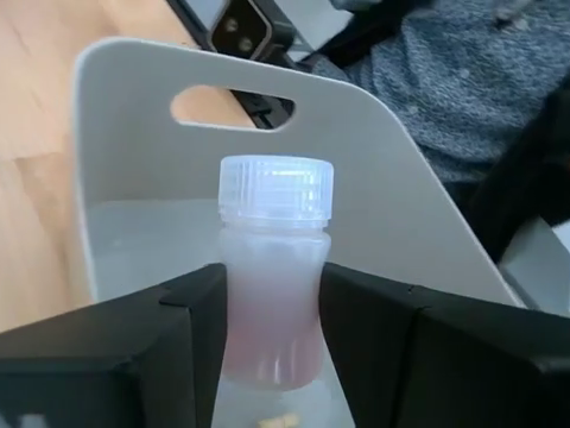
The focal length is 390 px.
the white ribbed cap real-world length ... 0.029 m.
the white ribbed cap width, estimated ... 0.016 m.
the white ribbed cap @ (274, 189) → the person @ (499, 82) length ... 0.562 m.
